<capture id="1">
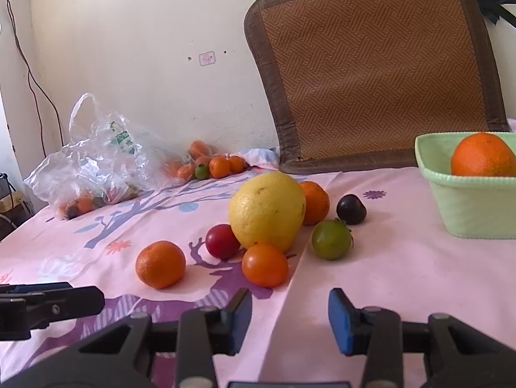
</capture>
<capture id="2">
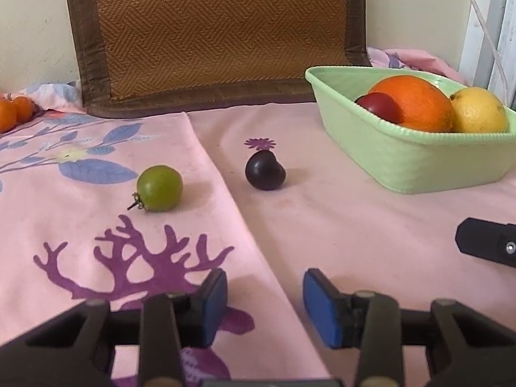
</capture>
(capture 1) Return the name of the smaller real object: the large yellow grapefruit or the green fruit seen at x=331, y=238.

green fruit

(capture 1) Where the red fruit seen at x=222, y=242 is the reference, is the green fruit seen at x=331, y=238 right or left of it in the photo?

right

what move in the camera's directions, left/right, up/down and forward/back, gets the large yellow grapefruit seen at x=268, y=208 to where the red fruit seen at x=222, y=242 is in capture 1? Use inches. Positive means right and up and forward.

[-1.6, -1.0, 1.3]

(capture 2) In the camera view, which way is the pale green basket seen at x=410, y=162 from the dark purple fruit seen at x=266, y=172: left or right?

right

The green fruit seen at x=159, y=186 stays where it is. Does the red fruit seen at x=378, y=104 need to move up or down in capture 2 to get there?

down

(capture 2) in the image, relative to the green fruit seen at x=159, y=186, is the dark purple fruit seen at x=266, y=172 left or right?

right

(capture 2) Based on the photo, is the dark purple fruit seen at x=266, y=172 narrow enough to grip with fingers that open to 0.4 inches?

no

